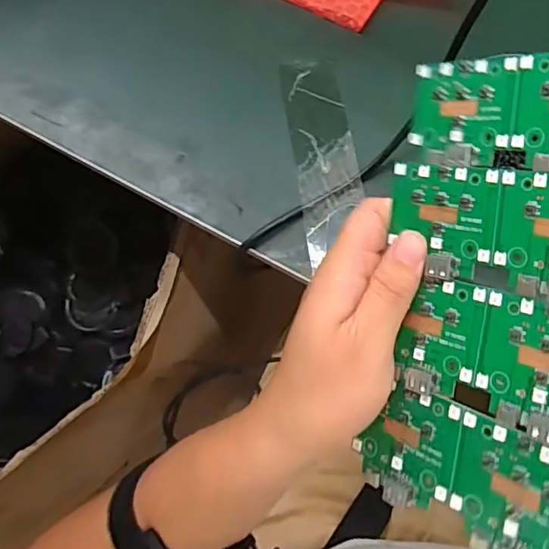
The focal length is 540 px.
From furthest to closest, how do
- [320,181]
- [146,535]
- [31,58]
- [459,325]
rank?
[31,58], [320,181], [146,535], [459,325]

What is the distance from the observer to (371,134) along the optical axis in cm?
37.9

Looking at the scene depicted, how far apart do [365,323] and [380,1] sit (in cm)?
29.0

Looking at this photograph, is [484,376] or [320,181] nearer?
[484,376]

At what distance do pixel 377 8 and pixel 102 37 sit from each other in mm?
229

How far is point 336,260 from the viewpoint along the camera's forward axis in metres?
0.263

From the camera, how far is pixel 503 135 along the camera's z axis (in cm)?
23.1

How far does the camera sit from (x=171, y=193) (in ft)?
1.307

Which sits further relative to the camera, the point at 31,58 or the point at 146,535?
the point at 31,58

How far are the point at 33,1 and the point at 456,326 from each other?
1.465 ft

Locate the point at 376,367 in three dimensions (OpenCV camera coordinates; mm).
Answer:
(48, 42, 254)

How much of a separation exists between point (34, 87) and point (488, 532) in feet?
1.446

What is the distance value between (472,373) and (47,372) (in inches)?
33.44

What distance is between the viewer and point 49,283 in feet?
3.149

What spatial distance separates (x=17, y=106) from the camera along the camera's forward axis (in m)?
0.449

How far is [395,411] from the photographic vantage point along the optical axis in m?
0.273

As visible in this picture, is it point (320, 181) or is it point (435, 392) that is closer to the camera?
point (435, 392)

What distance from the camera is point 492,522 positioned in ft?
0.772

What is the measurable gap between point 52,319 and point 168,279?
54.2 centimetres

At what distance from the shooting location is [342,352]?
247 mm

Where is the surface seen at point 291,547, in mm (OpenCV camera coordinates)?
(18, 212, 472)

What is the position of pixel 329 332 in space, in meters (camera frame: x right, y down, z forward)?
(0.026, 0.025, 0.249)

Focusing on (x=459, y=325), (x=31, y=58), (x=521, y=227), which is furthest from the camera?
(x=31, y=58)
